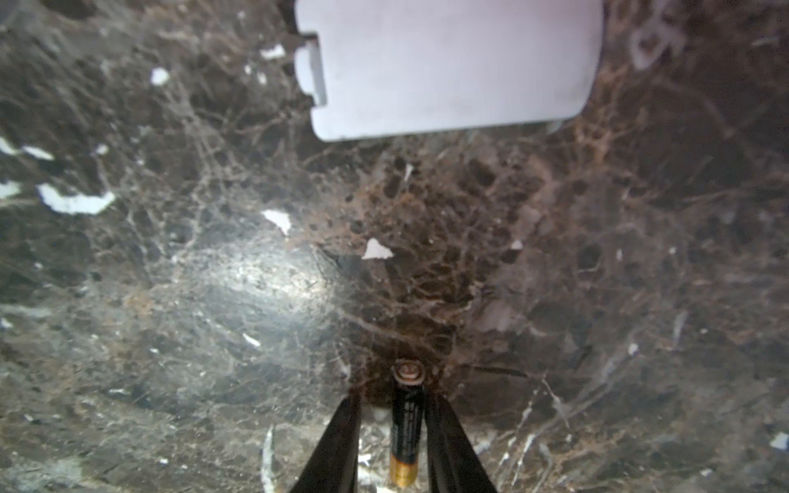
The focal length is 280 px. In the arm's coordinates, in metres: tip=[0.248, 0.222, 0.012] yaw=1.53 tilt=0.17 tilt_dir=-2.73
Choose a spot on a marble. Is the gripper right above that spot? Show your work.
Marble: at (582, 284)
Going straight down, the gripper lands at: (388, 414)
Error right in the picture ≈ 0.055 m
Error up in the picture ≈ 0.046 m
Picture right, in the arm's axes = (cos(yaw), sin(yaw)) = (cos(1.53), sin(1.53)) = (0.041, 0.999)
Picture up, in the arm's axes = (-sin(yaw), cos(yaw)) = (-0.999, 0.041)
Move = error right × picture right + error up × picture up = 0.055 × (0.041, 0.999) + 0.046 × (-0.999, 0.041) = (-0.044, 0.057) m
New position = tip + move = (0.248, 0.222) + (-0.044, 0.057) = (0.204, 0.279) m
Length of the move = √((-0.044)² + 0.057²) = 0.072 m
Lined up (within 0.02 m)? 0.072 ≥ 0.02, so no
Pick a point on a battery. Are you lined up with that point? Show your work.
Battery: at (409, 370)
Going straight down, the gripper lands at: (388, 414)
Error right in the picture ≈ 0.007 m
Error up in the picture ≈ 0.017 m
Picture right, in the arm's axes = (cos(yaw), sin(yaw)) = (cos(1.53), sin(1.53)) = (0.041, 0.999)
Picture up, in the arm's axes = (-sin(yaw), cos(yaw)) = (-0.999, 0.041)
Move = error right × picture right + error up × picture up = 0.007 × (0.041, 0.999) + 0.017 × (-0.999, 0.041) = (-0.017, 0.008) m
New position = tip + move = (0.248, 0.222) + (-0.017, 0.008) = (0.231, 0.230) m
Length of the move = √((-0.017)² + 0.008²) = 0.019 m
Lined up (within 0.02 m)? 0.019 < 0.02, so yes
